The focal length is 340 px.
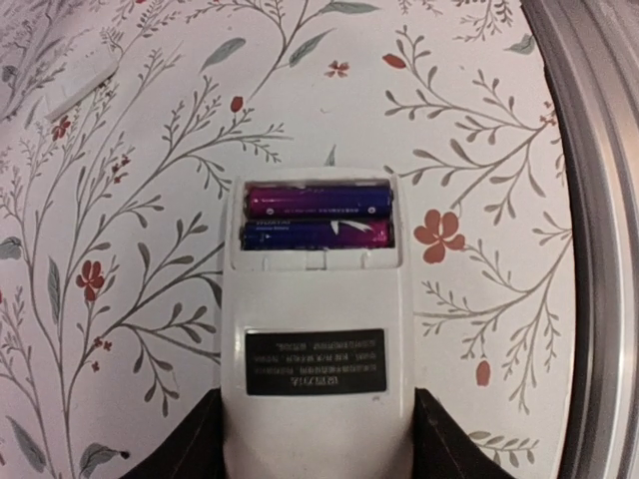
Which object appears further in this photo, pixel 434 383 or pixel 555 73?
pixel 555 73

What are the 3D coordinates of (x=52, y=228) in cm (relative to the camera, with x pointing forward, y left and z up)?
(12.1, 11.8, 0.3)

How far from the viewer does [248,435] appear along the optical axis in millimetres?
79

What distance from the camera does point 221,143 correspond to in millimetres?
125

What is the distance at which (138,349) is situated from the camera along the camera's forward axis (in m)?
0.10

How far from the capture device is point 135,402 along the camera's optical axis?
0.10 meters

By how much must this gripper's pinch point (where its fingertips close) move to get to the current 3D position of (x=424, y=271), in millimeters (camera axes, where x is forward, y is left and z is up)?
(14, -35, 40)

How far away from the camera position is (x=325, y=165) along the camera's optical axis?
12.0 centimetres

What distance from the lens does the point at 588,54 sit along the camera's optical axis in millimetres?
134

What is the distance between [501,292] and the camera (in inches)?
4.08

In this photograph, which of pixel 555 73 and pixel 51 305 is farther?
pixel 555 73

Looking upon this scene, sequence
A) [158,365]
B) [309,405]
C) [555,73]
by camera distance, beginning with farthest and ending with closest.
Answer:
[555,73], [158,365], [309,405]

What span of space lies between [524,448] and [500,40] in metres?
0.18

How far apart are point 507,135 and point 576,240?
5.3 centimetres

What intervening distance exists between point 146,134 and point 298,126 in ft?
0.22

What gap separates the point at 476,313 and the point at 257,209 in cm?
7.9

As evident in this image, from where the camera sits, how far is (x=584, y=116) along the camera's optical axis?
0.407 ft

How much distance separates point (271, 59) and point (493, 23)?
0.393 ft

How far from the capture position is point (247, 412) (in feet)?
0.27

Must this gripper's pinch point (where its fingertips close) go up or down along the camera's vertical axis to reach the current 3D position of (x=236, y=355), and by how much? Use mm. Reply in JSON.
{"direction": "up", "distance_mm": 20}

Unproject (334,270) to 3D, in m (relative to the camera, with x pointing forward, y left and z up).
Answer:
(0.093, -0.005, -0.010)

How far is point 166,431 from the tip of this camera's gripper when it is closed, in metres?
0.05

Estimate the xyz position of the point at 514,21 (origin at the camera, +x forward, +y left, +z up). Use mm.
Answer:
(141, -110, 118)

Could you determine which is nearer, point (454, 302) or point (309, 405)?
point (309, 405)

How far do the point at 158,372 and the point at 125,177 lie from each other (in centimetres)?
7.9

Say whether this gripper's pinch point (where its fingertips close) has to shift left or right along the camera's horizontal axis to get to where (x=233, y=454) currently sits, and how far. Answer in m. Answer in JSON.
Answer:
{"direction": "left", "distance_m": 0.023}

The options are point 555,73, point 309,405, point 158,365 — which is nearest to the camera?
point 309,405
